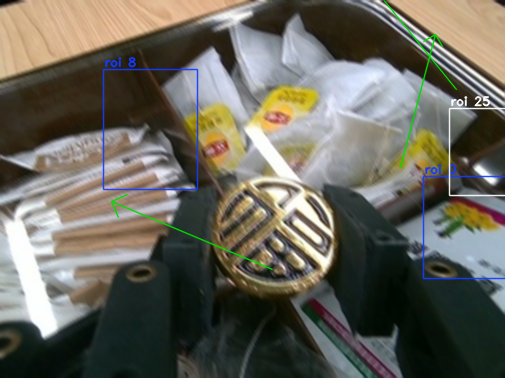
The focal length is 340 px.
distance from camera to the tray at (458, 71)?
Looks like 6.3 in.
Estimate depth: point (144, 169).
Maybe 6.0 in.
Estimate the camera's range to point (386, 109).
About 6.2 in from the camera.
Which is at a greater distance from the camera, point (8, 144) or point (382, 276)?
The farther one is point (8, 144).
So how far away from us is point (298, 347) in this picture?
About 3.9 in from the camera.
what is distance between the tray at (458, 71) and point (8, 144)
Looks like 8.5 in.
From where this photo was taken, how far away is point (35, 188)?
Around 5.7 in.
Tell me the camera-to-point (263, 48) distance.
Close to 7.2 in.
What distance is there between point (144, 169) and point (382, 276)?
Roughly 4.5 in in a straight line.
